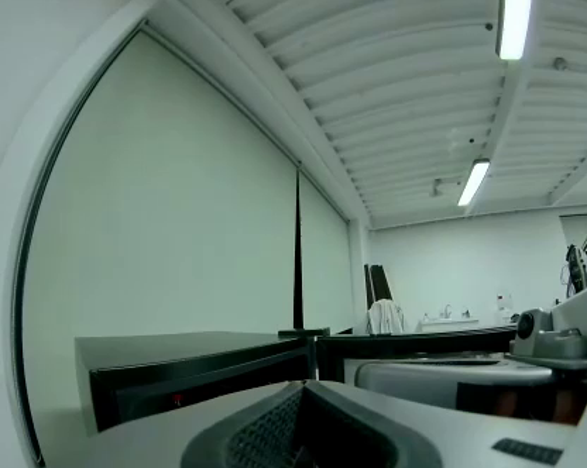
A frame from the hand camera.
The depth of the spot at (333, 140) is 2477 mm.
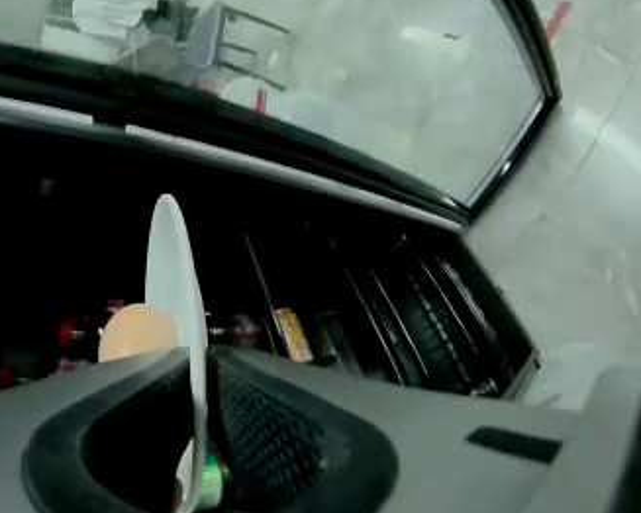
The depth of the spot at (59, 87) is 150 mm.
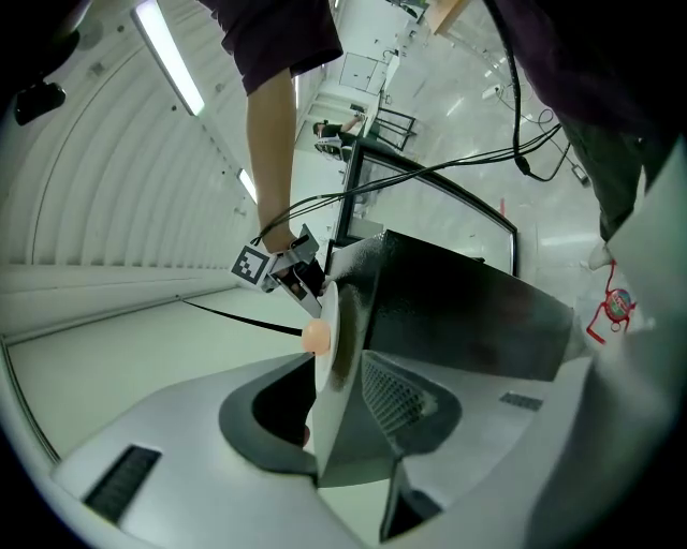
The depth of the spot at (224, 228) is 2755 mm.
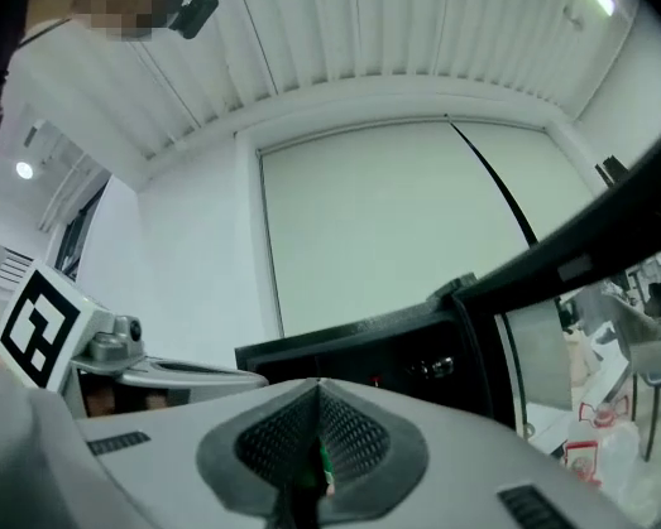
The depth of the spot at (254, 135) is 1344 mm.
